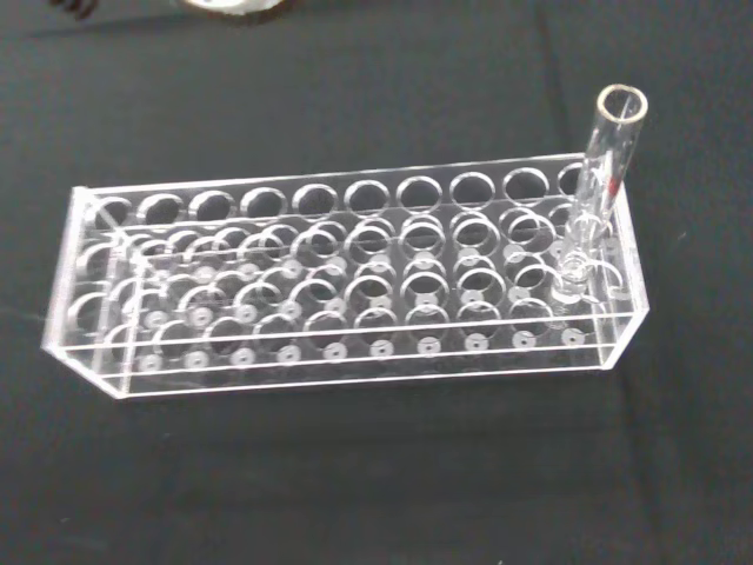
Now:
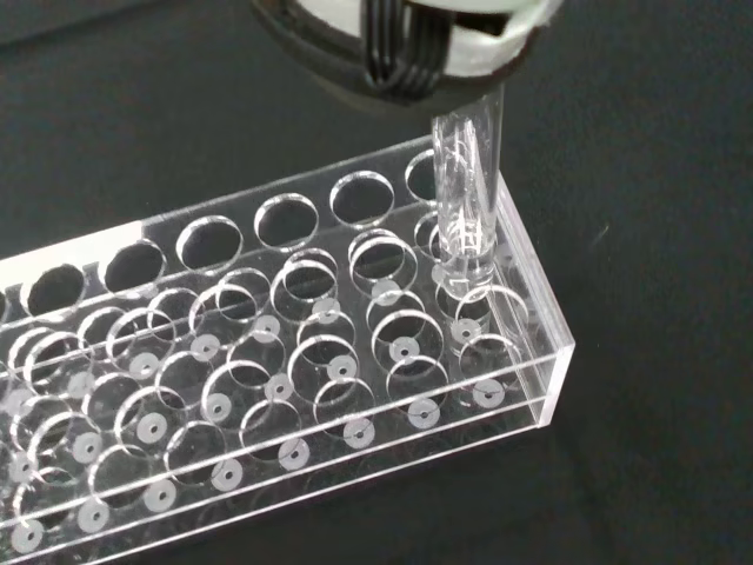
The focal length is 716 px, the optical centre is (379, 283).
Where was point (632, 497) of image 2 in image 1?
[661, 428]
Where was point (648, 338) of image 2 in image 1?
[697, 323]
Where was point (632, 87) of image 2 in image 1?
[726, 135]
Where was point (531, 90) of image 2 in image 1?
[646, 121]
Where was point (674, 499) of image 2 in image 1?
[691, 435]
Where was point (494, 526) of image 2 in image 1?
[559, 427]
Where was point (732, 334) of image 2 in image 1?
out of view
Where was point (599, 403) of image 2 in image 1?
[651, 361]
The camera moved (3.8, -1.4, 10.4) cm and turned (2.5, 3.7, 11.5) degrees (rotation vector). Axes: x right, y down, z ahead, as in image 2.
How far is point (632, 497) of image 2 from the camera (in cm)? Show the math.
Same point in image 1: (661, 428)
Lens distortion: small
Corrected for the turn = (661, 428) rotated by (-2.5, -3.7, -11.5) degrees = (637, 403)
Parallax in y = 403 - 497 = -94 px
Pixels from centre = 403 - 283 = 120 px
Depth = (focal length · move down - pixels from centre · move ahead) / parallax = (716 · (-1.4) - 120 · 10.4) / (-94) = (-1002.4 - 1248) / (-94) = -2250.4 / (-94) = 23.9 cm
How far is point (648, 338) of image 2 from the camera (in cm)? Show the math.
Same point in image 1: (697, 323)
Lens distortion: small
Corrected for the turn = (697, 323) rotated by (-2.5, -3.7, -11.5) degrees = (648, 295)
Parallax in y = 295 - 338 = -43 px
Pixels from centre = 295 - 283 = 12 px
Depth = (focal length · move down - pixels from centre · move ahead) / parallax = (716 · (-1.4) - 12 · 10.4) / (-43) = (-1002.4 - 124.8) / (-43) = -1127.2 / (-43) = 26.2 cm
